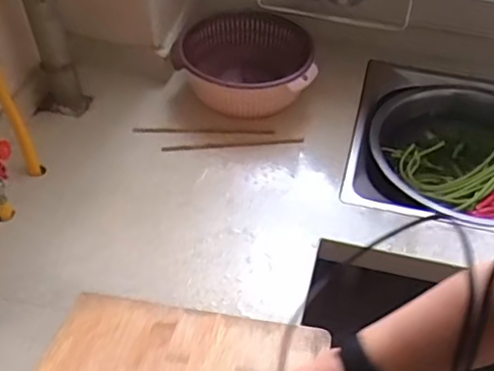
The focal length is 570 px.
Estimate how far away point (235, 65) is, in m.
0.96
